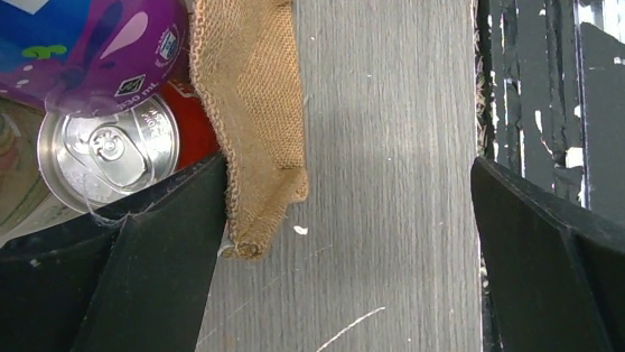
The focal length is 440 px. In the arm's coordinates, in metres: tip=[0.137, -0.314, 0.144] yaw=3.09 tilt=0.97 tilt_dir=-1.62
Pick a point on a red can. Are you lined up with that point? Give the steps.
Red can: pixel (197, 139)
Going straight down, the gripper lands at: (352, 157)
Gap right in the image: about -0.060 m
Gap up in the image: about 0.008 m
Image right, in the arm's axes = (cos(yaw), sin(yaw)) = (cos(3.09), sin(3.09)) = (-0.999, 0.052)
Image up, in the arm's axes = (-sin(yaw), cos(yaw)) = (-0.052, -0.999)
Move = gap right * image right + gap up * image up = -0.060 * (-0.999, 0.052) + 0.008 * (-0.052, -0.999) = (0.060, -0.011) m
Target = tip + move = (0.137, -0.314) + (0.060, -0.011) = (0.197, -0.325) m
Length of the move = sqrt(0.060^2 + (-0.011)^2) = 0.061 m
Lined up (within 0.02 m)? 0.061 >= 0.02, so no
